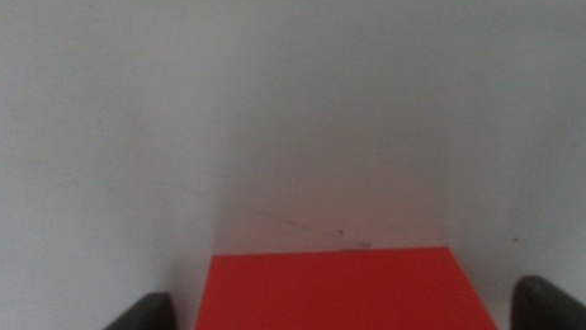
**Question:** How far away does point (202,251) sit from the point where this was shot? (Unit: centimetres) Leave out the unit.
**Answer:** 11.5

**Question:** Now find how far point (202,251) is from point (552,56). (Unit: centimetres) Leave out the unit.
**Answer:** 7.7

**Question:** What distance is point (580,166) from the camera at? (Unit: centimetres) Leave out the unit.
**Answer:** 11.1

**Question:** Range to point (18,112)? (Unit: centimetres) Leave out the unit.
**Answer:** 10.6

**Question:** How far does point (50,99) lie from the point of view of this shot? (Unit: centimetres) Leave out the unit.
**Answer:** 10.5

